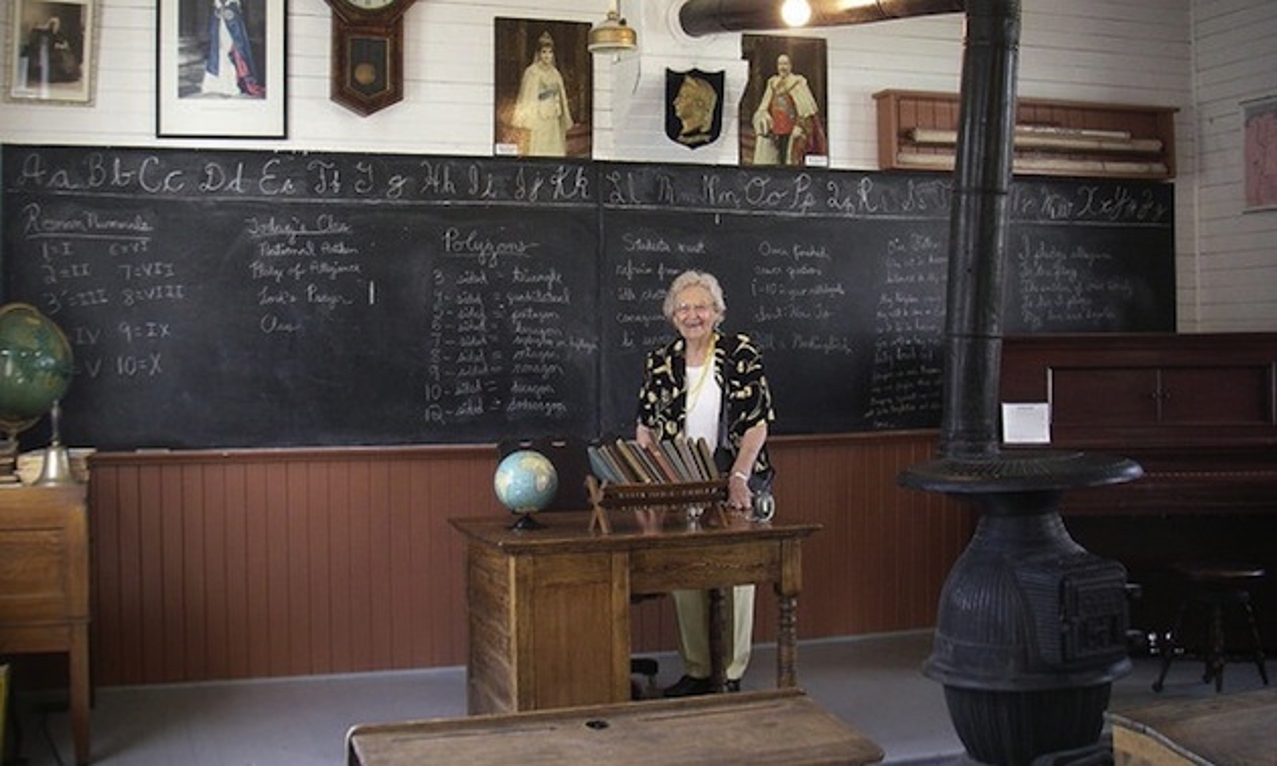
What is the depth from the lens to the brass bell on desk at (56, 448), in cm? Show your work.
Edge pixels: (58, 401), (40, 486)
Actual size across the view ~ 31.7 cm
Size in pixels = sqrt((58 - 40)**2 + (486 - 401)**2) = 87 px
Focal length ~ 1400 px
Distance from the camera = focal length * actual size / size in pixels = 1400 * 31.7 / 87 = 510.1 cm
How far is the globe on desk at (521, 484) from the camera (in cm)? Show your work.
Edge pixels: (525, 449), (525, 529)
Actual size across the view ~ 28.2 cm
Size in pixels = 529 - 449 = 80 px
Distance from the camera = focal length * actual size / size in pixels = 1400 * 28.2 / 80 = 493.5 cm
